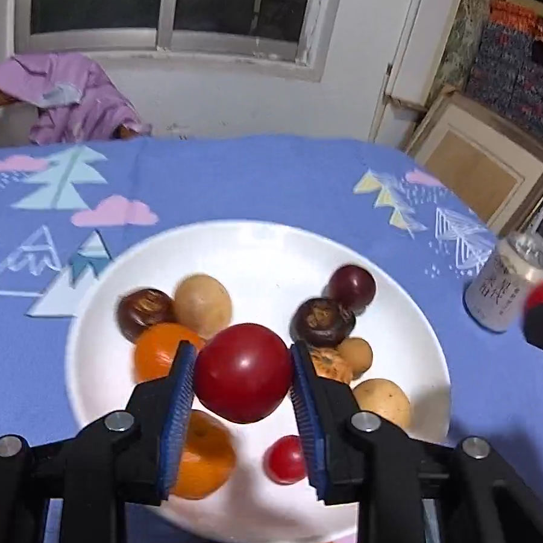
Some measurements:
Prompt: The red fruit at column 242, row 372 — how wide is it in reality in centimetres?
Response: about 2.9 cm

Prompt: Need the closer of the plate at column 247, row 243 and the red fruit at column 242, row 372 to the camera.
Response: the red fruit

